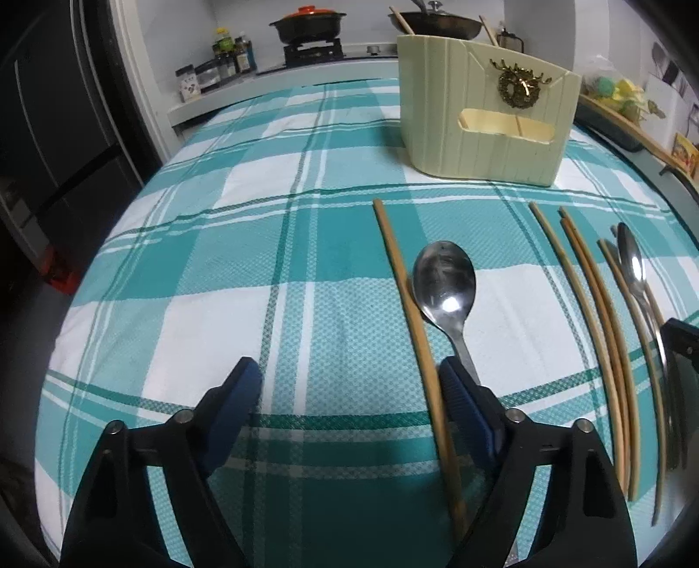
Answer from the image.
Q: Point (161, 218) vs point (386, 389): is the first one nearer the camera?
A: No
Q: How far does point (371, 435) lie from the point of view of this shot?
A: 0.101 metres
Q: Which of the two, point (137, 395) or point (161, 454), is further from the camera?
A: Point (137, 395)
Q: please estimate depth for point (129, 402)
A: 0.114 metres
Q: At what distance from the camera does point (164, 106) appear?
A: 0.471 metres
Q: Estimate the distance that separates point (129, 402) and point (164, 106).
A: 0.756 metres
